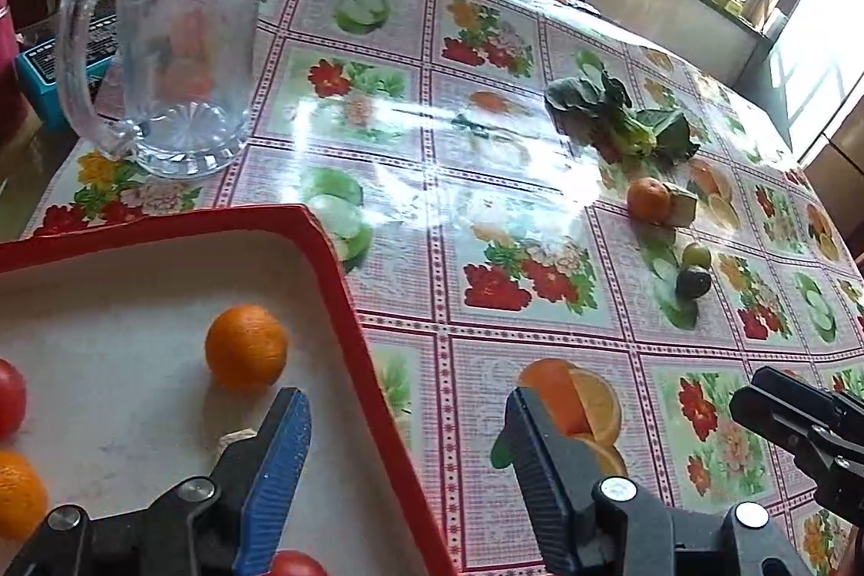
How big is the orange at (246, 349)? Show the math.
Real size ≈ 3.5 cm
Opposite edges: (246, 304), (246, 391)
Size in the image = 391 - 304 = 87 px
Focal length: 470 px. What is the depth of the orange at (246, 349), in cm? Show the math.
Depth = focal length · real size / size in the image = 470 · 3.5 / 87 = 18.9 cm
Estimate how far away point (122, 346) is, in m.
0.183
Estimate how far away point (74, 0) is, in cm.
13.2
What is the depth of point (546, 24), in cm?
44.3
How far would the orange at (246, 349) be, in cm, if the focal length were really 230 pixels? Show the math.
Depth = focal length · real size / size in the image = 230 · 3.5 / 87 = 9.3 cm
